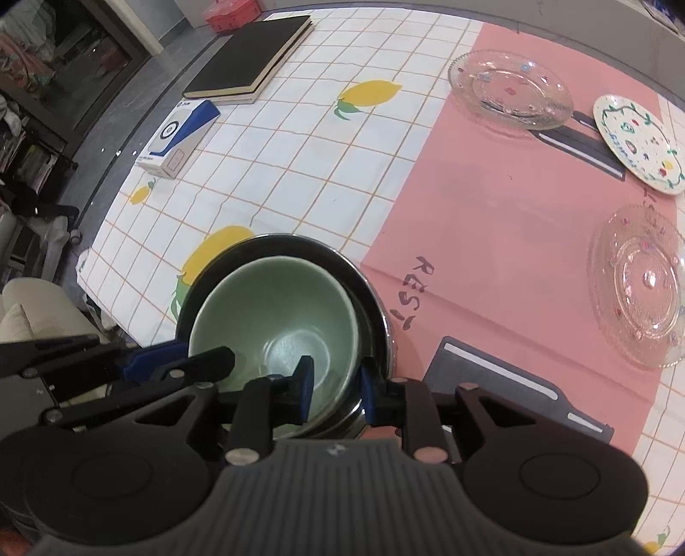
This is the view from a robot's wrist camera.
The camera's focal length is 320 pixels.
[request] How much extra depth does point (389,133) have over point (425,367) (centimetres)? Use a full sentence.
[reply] From the viewpoint, point (389,133) is farther than point (425,367) by approximately 6.9 cm.
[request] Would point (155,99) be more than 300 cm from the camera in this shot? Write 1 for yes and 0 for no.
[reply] 0
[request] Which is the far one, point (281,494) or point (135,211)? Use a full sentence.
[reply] Comparing point (135,211) and point (281,494), the more distant object is point (135,211).
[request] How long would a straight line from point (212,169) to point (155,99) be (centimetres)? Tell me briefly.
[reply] Straight-line distance, point (212,169) to point (155,99): 150.8 cm.
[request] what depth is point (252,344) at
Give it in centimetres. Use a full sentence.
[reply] The distance between the camera and point (252,344) comes out to 17.6 cm.
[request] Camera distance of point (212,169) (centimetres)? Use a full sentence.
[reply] The camera sees point (212,169) at a depth of 35.4 cm.
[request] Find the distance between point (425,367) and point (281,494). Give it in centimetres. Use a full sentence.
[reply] Taking depth into account, point (425,367) and point (281,494) are 20.2 cm apart.
